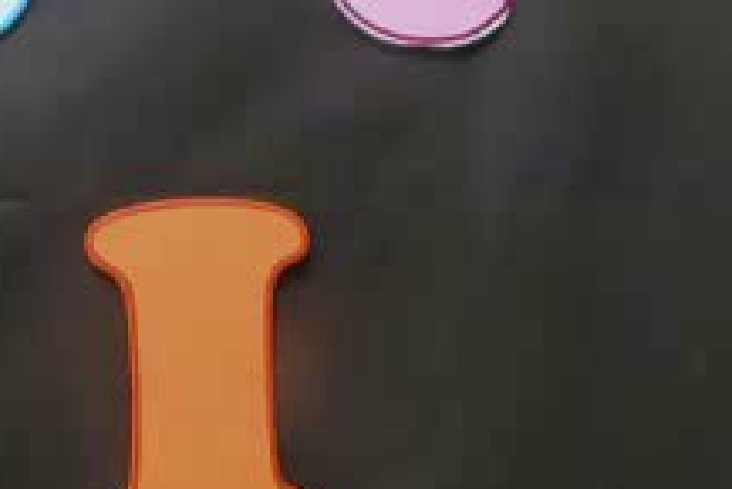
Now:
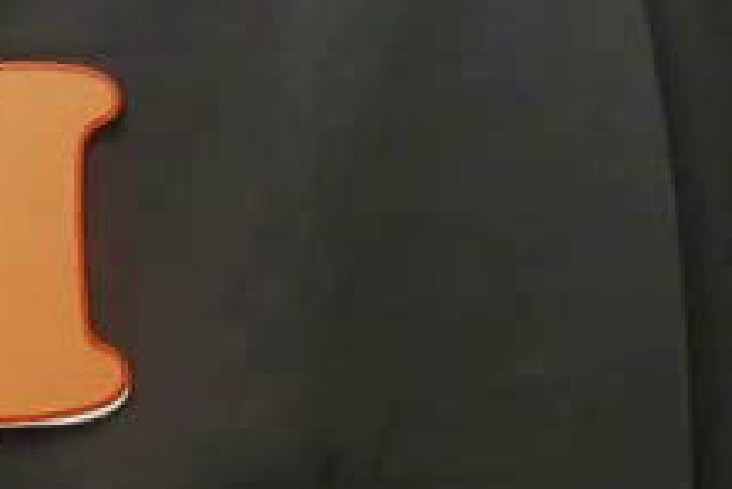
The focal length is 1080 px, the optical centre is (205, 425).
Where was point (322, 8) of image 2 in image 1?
[502, 139]
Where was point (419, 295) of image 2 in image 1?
[602, 431]
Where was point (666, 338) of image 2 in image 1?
out of view
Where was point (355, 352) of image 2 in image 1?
out of view
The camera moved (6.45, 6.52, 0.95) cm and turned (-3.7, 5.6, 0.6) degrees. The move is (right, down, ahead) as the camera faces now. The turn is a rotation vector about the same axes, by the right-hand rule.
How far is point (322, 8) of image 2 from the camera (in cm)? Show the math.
Match in image 1: (502, 139)
Lens distortion: too large to triangulate
Estimated depth: about 82.5 cm
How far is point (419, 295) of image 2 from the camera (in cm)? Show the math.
Match in image 1: (602, 431)
Lens distortion: too large to triangulate
Estimated depth: about 83.6 cm
